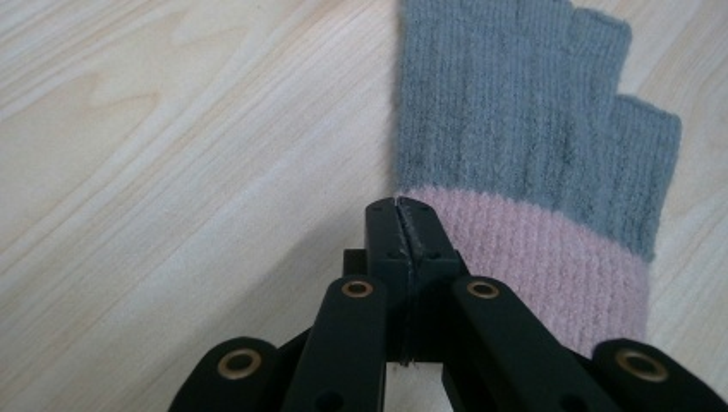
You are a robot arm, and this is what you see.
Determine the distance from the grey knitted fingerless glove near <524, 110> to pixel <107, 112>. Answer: 152 mm
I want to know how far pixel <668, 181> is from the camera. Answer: 140 mm
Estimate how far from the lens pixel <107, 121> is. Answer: 128 mm
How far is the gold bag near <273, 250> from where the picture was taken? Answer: Not in this picture
